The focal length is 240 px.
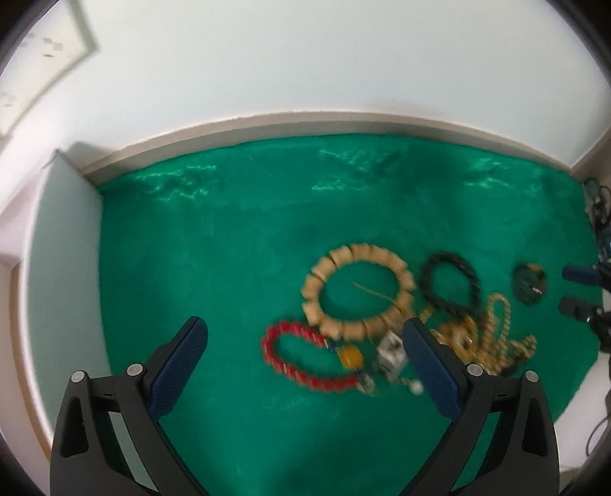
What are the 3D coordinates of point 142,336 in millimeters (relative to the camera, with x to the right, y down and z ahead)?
(-136, 71, 156)

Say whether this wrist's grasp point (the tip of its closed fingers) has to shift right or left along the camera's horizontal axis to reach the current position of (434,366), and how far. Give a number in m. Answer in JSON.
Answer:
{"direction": "right", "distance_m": 0.051}

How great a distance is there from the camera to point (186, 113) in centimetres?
16.5

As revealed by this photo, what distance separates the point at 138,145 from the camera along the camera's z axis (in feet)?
0.560

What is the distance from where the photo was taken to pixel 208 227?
19.0 cm

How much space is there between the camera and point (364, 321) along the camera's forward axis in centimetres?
17.1

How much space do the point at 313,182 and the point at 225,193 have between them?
7.9 centimetres

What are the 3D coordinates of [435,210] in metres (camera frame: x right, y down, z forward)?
(0.132, -0.042, 0.208)

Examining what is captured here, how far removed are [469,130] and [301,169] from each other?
0.215 metres

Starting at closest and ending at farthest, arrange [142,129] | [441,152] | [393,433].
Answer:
[393,433] → [142,129] → [441,152]

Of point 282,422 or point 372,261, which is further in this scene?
point 372,261

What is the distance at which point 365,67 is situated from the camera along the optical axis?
15.0 cm

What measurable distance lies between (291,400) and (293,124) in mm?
226

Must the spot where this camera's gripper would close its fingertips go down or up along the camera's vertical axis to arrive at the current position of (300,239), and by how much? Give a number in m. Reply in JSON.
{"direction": "up", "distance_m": 0.045}

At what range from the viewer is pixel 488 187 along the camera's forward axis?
222mm

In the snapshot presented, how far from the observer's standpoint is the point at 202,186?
7.68 inches

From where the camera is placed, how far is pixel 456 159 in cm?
21.3

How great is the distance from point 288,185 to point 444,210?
0.524 feet

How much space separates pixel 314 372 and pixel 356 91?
0.787 ft

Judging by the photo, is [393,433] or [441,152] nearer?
[393,433]

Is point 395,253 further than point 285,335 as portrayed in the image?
Yes

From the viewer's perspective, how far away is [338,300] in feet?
0.582

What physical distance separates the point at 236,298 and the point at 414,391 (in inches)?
6.51

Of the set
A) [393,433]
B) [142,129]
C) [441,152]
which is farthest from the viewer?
[441,152]

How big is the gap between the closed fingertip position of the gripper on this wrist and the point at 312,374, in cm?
6.2

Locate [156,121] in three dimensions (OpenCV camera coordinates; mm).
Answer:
(-135, -121, 161)

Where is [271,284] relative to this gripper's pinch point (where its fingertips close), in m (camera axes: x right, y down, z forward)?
(-0.024, -0.011, 0.048)
